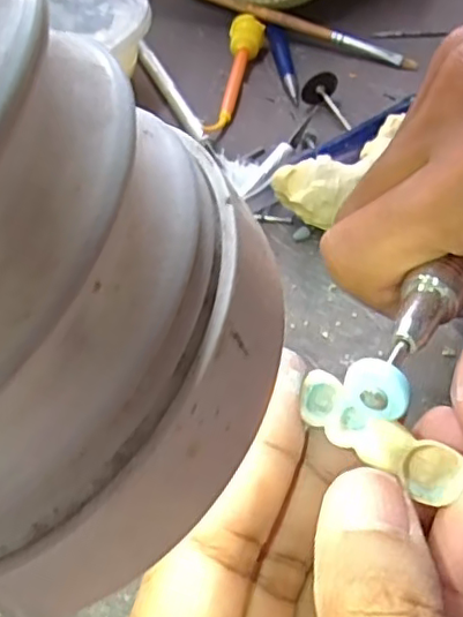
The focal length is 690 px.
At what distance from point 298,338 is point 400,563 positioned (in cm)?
11.1

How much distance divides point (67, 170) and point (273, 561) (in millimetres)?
106

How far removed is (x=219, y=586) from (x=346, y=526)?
0.024 meters

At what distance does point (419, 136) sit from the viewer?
160 millimetres

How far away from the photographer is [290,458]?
13.3cm

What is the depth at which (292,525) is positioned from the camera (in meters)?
0.142

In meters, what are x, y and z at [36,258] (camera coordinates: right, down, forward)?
(-0.015, -0.004, 0.054)

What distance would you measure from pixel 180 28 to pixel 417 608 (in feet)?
1.105

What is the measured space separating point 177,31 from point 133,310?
1.124ft

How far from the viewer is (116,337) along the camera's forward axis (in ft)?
0.208

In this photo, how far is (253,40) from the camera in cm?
33.3

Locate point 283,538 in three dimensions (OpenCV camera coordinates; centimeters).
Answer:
(1.0, 4.5, 14.2)

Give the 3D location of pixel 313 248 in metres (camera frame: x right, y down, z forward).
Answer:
(0.029, -0.022, 0.247)

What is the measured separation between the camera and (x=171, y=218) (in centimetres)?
6.9

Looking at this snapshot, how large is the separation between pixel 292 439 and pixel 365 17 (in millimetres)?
295

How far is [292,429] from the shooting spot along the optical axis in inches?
5.29

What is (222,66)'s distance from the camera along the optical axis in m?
0.335

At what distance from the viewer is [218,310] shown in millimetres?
70
